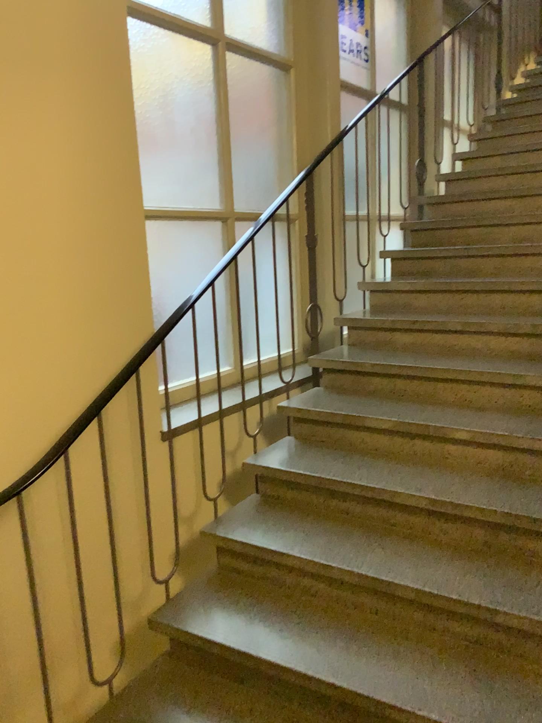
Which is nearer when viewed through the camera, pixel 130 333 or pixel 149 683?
pixel 149 683

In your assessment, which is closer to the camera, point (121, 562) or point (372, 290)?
point (121, 562)

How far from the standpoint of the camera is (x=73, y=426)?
2.06 meters

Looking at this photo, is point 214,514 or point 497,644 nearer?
point 497,644

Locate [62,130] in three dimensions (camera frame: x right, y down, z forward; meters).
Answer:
(-0.69, -0.74, 1.98)

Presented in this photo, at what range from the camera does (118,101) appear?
2146 millimetres

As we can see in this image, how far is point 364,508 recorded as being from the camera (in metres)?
2.30

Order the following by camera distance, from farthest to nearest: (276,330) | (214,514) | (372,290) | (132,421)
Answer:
(372,290) → (276,330) → (214,514) → (132,421)

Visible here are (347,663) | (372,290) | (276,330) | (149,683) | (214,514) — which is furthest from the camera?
(372,290)

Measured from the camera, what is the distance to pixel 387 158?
424 centimetres

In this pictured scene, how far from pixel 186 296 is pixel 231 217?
58 cm

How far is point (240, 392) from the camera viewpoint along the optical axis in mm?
2660

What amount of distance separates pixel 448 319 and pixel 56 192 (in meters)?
2.01

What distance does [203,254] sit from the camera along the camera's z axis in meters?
2.97

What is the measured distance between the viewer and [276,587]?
214 cm

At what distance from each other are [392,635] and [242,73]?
114 inches

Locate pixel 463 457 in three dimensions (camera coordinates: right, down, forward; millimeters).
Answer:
(752, 404, 2330)

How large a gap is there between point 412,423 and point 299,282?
0.96 m

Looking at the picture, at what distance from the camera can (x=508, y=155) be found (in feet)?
13.9

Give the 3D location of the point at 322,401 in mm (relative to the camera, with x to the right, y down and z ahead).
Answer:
(241, 220, 2773)

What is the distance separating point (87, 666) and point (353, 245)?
259cm

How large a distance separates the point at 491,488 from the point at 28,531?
1.60m

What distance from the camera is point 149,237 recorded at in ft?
8.66
